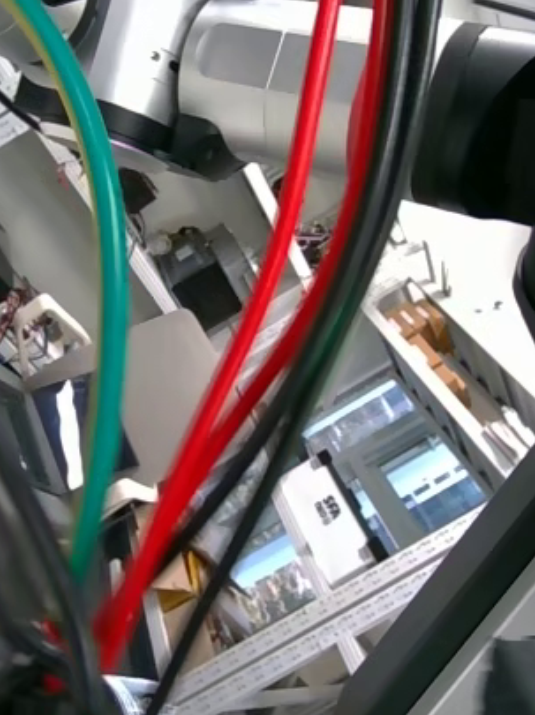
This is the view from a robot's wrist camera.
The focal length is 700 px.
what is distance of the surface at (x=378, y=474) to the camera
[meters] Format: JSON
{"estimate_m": 4.022}
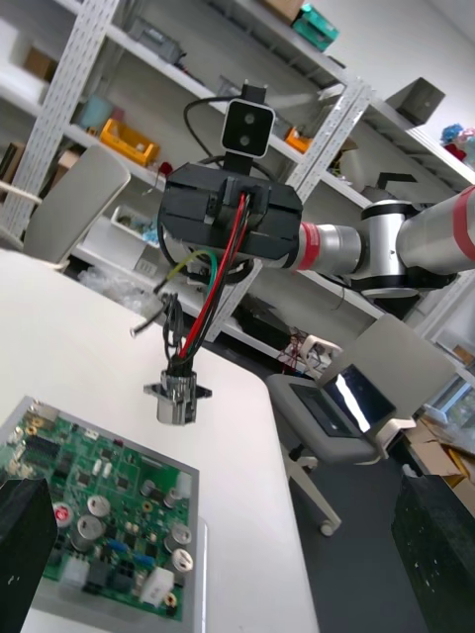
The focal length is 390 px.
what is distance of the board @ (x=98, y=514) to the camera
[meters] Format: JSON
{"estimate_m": 0.300}
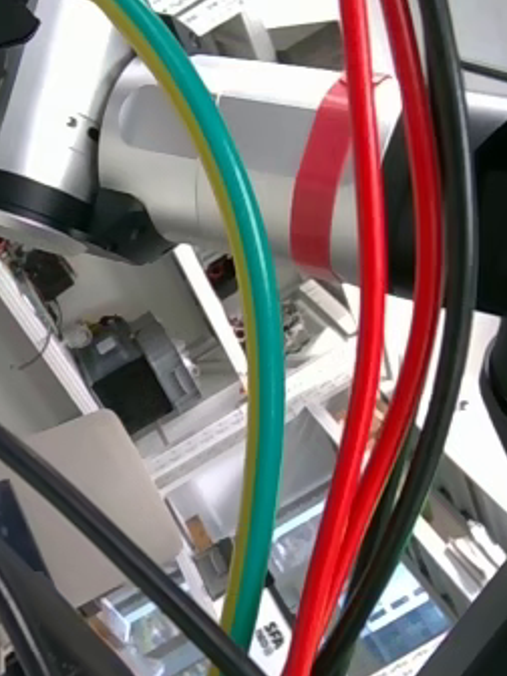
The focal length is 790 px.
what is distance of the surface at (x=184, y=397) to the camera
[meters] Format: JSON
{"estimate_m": 3.000}
